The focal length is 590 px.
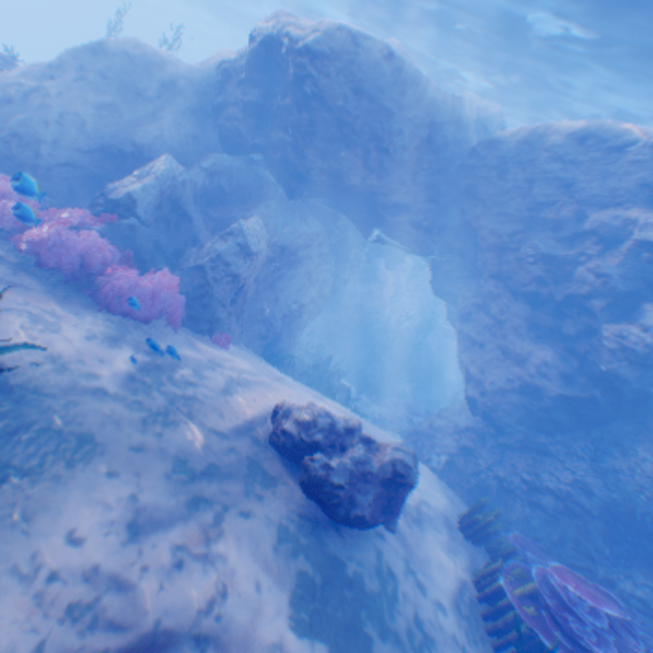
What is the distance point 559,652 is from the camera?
8325 millimetres

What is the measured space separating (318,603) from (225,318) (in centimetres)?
675

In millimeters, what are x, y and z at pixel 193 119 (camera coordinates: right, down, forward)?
(-3323, -5168, 13936)

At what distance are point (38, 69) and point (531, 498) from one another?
46.5 feet

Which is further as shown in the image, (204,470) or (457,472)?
(457,472)

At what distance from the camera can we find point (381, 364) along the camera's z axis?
25.8m

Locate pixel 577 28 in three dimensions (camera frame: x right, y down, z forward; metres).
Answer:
(7.02, -8.49, 16.78)

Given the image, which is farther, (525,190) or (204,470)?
(525,190)

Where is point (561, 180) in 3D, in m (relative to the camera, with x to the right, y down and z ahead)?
(4.95, -3.21, 13.14)

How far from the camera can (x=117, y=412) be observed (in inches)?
273

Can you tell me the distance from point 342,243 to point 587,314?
25.0ft

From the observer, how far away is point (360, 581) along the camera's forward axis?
23.3 feet

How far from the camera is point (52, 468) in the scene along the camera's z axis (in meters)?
5.90

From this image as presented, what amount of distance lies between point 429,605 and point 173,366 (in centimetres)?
453

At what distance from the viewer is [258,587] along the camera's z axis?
6172 mm

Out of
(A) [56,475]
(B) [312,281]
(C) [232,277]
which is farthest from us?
(B) [312,281]

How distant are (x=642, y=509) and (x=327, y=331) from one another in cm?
1166

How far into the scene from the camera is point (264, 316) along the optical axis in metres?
14.4

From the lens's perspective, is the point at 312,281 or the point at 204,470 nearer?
the point at 204,470

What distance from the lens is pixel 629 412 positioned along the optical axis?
12.6m

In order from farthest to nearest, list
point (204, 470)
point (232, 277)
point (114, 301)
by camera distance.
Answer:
point (232, 277) → point (114, 301) → point (204, 470)

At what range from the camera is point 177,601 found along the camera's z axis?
18.3 ft

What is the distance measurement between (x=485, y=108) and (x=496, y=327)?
7478mm
